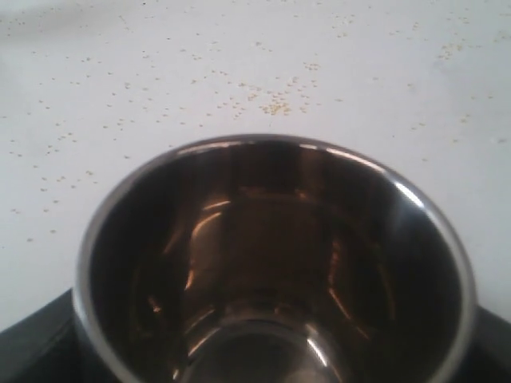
I want to touch the cup at pixel (x=272, y=263). How should I move, in my own frame, in centimetres? Count right and up and forward as positive. [0.4, 0.2, 0.6]
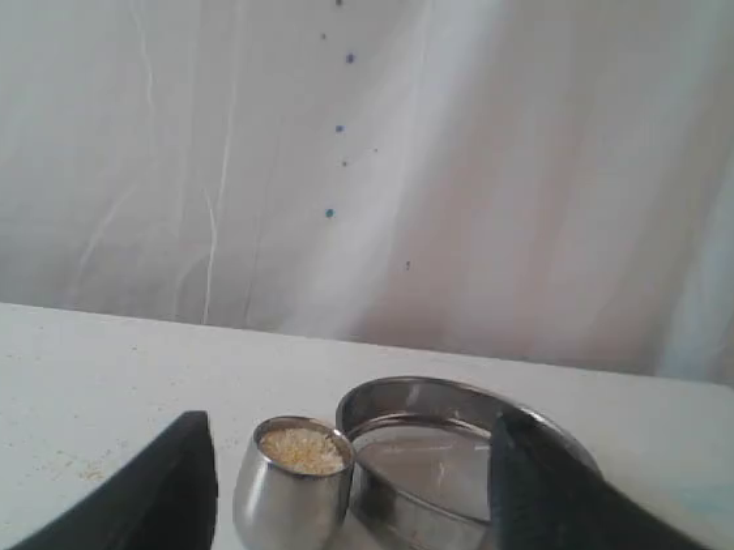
I want to touch the steel cup at pixel (x=291, y=511). How should I move, in my own frame, in centimetres? Use signs: + is right and up and forward. [-3.2, -18.7, 20.9]
